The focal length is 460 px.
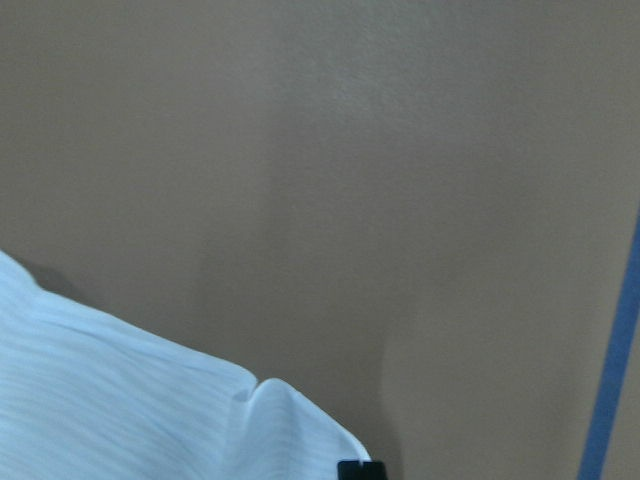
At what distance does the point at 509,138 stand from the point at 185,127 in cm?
13.2

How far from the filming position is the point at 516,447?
0.626 feet

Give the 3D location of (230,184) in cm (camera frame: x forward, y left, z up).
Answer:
(18.7, 3.7, 2.2)

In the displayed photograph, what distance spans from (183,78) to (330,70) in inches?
2.33

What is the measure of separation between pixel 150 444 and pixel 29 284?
79 millimetres

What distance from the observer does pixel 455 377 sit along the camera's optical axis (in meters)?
0.19

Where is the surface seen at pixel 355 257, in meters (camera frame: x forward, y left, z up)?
(0.188, -0.014, -0.008)

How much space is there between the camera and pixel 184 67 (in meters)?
0.19

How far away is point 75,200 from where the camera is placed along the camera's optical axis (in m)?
0.18

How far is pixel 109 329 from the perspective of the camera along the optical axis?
0.599 ft

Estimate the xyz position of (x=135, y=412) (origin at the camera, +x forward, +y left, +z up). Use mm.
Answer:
(184, 74, -69)

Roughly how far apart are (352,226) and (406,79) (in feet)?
0.21

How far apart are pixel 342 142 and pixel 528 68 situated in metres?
0.08

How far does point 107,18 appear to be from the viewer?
18.5 centimetres

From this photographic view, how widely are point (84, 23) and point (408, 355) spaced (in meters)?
0.19

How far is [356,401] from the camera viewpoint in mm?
189

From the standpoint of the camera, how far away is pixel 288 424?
18.0 centimetres

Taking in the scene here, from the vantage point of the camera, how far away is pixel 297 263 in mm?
188
